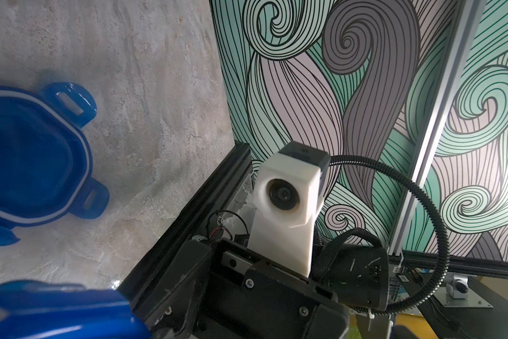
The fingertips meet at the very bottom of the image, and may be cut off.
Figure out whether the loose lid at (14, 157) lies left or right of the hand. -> left
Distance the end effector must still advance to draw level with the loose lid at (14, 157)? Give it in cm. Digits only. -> 8.5
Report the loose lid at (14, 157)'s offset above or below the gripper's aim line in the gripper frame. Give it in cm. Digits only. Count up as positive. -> 4.5
